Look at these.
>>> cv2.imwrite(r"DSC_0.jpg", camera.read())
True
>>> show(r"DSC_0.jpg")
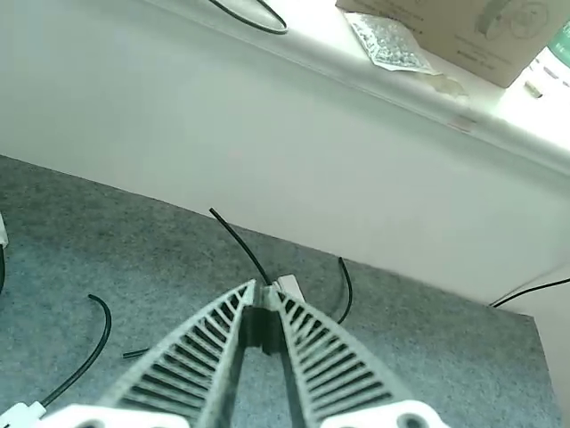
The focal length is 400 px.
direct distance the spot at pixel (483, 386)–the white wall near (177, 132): 18.1 inches
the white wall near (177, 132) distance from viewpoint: 16.1 inches
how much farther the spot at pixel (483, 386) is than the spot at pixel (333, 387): 15.7 inches
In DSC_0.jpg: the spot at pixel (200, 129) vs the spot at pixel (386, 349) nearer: the spot at pixel (200, 129)
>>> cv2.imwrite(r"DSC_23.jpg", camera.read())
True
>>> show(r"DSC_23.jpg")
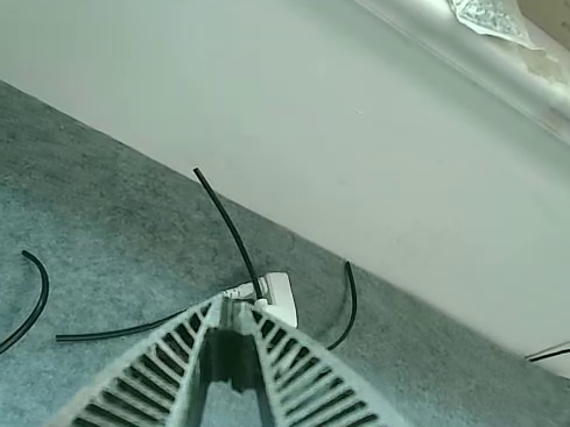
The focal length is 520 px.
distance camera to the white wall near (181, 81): 16.3 inches
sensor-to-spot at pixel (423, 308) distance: 21.9 inches
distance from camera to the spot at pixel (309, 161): 17.7 inches
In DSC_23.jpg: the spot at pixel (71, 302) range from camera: 15.1 inches
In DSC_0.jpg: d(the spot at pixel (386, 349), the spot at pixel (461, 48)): 12.9 inches
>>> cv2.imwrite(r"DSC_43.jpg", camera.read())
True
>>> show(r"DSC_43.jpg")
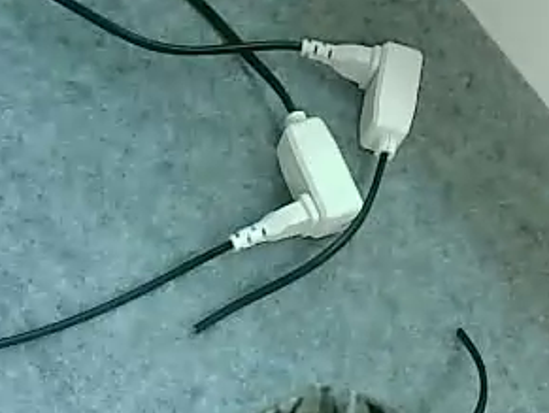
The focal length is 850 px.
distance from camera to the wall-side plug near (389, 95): 16.3 inches
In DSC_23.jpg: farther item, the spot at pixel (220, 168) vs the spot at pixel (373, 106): the spot at pixel (220, 168)
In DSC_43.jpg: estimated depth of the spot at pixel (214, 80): 16.6 inches
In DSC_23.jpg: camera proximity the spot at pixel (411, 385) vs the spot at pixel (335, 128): the spot at pixel (335, 128)
